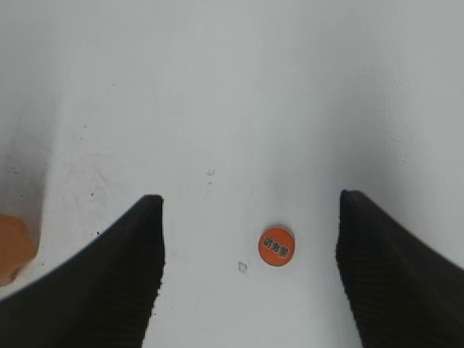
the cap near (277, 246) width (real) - 2.9 cm
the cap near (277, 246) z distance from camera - 30.5 cm
